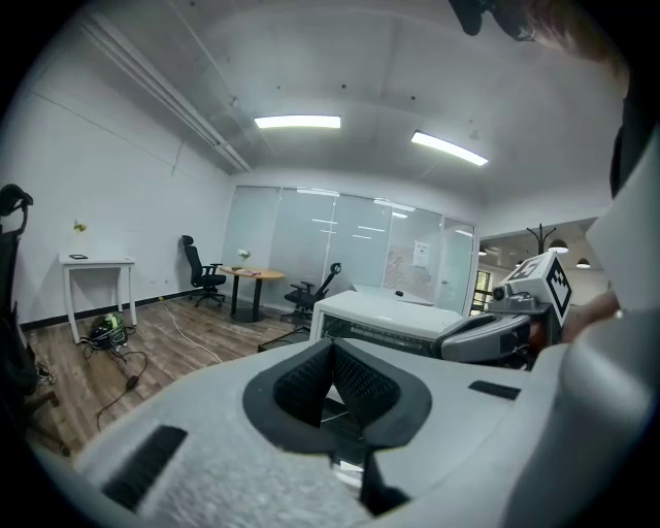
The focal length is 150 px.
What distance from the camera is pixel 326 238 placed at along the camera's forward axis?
9.196 feet

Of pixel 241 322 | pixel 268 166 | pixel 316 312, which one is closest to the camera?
pixel 316 312

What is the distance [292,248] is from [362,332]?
2494mm

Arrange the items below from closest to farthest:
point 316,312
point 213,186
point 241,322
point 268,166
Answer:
point 316,312, point 241,322, point 213,186, point 268,166

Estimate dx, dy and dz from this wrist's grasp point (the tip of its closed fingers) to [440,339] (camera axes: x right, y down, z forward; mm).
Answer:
(104, 24, 17)

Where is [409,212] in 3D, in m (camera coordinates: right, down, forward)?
(1.554, -0.963, 2.737)

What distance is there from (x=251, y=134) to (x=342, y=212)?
2.475m

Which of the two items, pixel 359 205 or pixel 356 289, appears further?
pixel 359 205

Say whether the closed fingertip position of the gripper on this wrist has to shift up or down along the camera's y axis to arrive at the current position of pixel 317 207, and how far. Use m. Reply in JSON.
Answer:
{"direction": "up", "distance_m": 1.083}

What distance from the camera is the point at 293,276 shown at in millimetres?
2831

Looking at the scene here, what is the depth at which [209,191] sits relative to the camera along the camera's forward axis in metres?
2.403

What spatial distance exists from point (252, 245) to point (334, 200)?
1829 millimetres

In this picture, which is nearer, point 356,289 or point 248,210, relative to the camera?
point 356,289

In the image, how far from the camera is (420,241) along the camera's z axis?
8.954ft

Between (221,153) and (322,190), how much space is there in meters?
2.025

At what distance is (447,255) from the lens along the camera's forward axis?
271.6 cm

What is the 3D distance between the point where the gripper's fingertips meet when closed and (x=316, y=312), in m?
0.293

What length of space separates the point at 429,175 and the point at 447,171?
505mm

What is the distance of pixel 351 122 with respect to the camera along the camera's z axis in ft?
7.272

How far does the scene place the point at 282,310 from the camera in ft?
9.243

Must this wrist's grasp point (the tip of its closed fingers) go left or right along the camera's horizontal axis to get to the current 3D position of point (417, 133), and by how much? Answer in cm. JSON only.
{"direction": "right", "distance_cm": 110.0}

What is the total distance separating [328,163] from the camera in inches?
110.62

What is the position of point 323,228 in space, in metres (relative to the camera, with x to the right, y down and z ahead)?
(-0.115, -0.629, 2.805)

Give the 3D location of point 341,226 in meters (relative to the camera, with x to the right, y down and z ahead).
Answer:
(0.225, -0.666, 2.794)

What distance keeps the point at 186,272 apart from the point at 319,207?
2764mm

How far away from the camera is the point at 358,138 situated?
2589mm

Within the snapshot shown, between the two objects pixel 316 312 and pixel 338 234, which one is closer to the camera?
pixel 316 312
